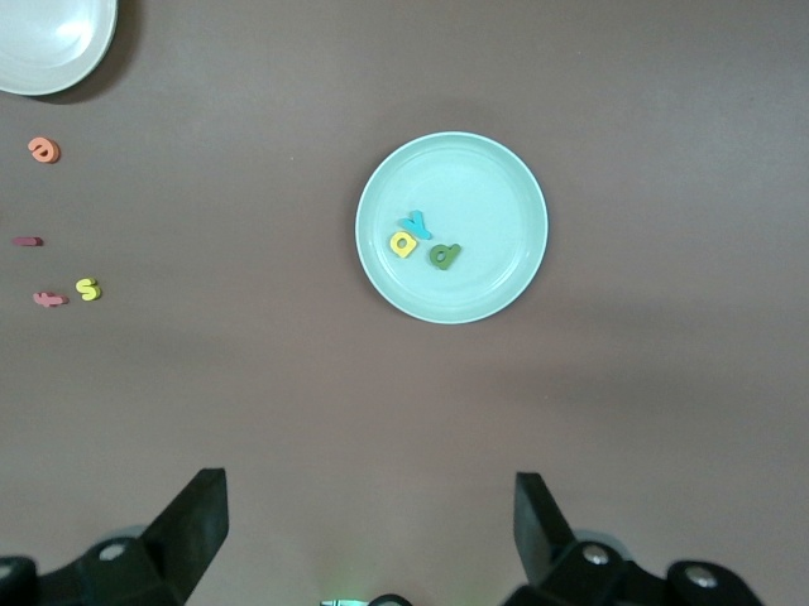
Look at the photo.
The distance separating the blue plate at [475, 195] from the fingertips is 40.2 cm.
